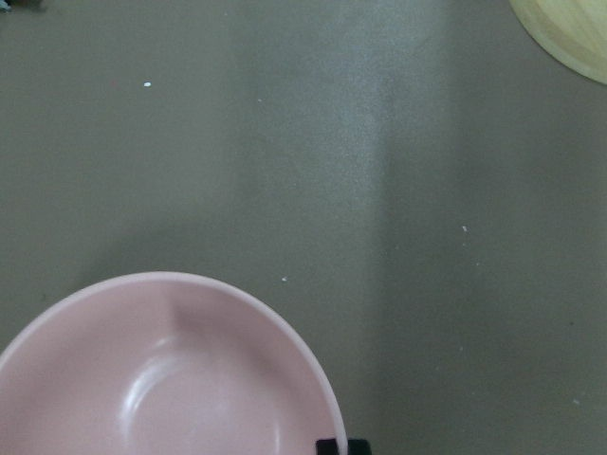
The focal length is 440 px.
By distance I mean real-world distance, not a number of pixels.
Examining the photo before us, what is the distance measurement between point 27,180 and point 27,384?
0.369 ft

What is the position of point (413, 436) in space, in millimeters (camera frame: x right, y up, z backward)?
(49, -95, -197)

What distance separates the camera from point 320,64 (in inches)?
9.32

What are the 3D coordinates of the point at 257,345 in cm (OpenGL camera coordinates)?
(-2.0, -5.1, -18.8)

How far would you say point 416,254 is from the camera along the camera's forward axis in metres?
0.214

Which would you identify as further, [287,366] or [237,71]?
[237,71]

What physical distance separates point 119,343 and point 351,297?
0.105 meters

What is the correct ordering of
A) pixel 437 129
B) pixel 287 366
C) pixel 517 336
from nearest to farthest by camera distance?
pixel 287 366 < pixel 517 336 < pixel 437 129

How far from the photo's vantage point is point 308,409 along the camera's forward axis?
7.01 inches

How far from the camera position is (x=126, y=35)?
0.244 meters

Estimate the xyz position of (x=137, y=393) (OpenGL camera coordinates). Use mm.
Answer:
(-73, -74, -193)

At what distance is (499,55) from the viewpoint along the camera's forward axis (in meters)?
0.235

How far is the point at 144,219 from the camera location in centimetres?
22.2

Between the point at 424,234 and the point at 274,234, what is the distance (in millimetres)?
74

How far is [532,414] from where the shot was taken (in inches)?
7.78

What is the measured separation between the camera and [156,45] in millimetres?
242

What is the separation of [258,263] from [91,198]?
0.093m

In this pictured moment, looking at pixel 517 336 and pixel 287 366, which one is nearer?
pixel 287 366

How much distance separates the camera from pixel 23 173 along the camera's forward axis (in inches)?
8.98

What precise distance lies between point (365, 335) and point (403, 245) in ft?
0.154

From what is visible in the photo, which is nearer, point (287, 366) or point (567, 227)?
point (287, 366)

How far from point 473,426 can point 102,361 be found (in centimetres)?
16.4

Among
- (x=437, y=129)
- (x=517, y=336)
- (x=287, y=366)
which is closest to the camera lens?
(x=287, y=366)
